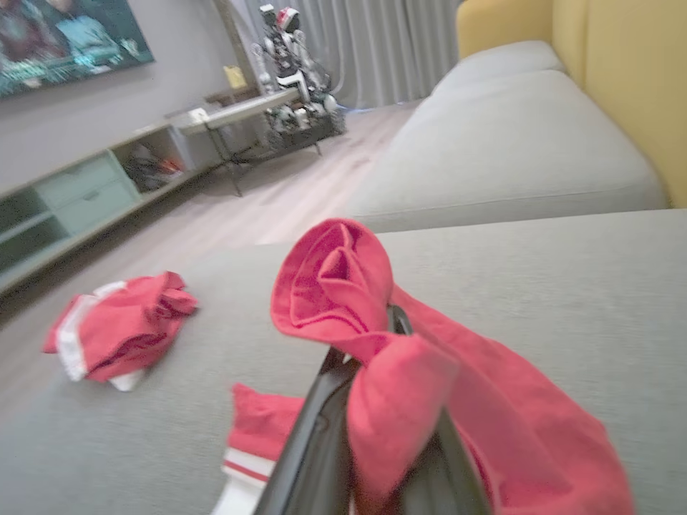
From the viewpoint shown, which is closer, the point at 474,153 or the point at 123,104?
the point at 474,153

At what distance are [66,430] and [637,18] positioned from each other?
1125mm

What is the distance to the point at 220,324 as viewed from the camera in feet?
1.338

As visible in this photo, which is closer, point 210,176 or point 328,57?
point 210,176

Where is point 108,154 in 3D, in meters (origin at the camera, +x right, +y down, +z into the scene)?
(-1.327, -0.578, 2.130)

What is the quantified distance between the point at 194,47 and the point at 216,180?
3.641ft

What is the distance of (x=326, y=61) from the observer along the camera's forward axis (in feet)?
12.067

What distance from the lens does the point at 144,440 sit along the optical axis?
0.301m

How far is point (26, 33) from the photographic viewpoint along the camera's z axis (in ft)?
6.497

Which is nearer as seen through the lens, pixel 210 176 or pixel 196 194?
pixel 196 194

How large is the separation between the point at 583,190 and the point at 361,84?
3532 millimetres

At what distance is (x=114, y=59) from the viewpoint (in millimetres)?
2396

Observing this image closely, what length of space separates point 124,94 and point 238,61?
1.153 metres

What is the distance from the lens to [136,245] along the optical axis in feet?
6.721

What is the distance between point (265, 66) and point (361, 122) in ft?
2.991

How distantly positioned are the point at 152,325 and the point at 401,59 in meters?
3.644

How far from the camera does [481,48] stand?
2.400 m

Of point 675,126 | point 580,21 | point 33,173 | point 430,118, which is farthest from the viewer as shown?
point 33,173

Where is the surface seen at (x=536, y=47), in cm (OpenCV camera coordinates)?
(103.5, -112.9, 189.2)

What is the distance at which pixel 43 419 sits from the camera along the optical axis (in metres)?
0.381

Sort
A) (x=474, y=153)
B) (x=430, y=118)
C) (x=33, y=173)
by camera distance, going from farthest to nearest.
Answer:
(x=33, y=173) → (x=430, y=118) → (x=474, y=153)

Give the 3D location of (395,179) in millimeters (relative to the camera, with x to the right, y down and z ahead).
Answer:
(104, -152, 709)

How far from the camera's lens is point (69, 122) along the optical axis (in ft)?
7.232
